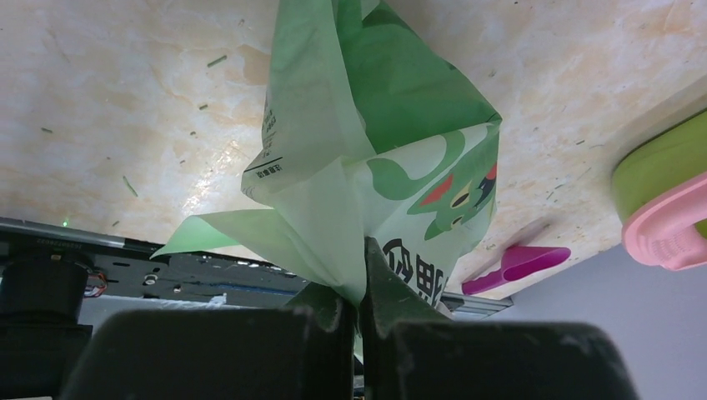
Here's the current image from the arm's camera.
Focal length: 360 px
1. What is the forward (approach-axis) distance from the jaw tips to the bag at [403, 157] in cm?
2.7
2. right of the claw: the bag at [403, 157]? Yes or no?
Yes.
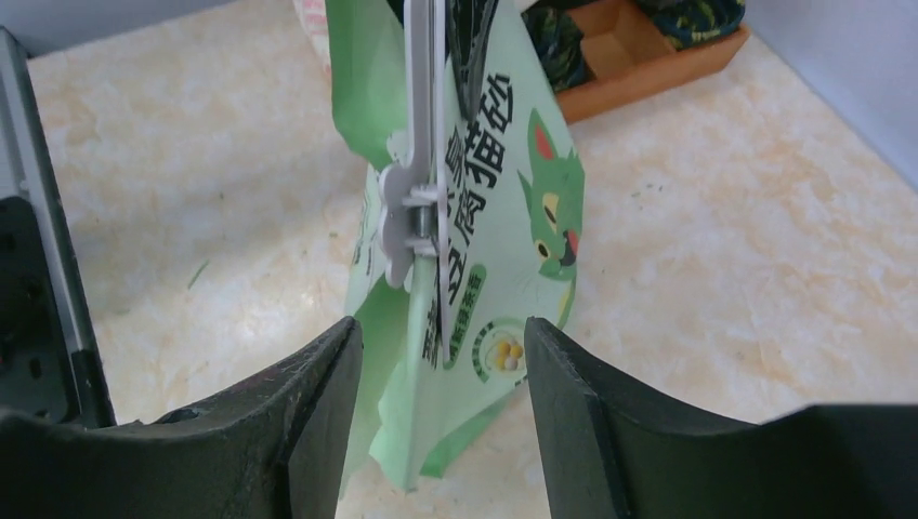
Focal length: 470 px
3. What is the forward (approach-axis) distance from the jaw tips to the bag at [467, 249] in cm?
7.7
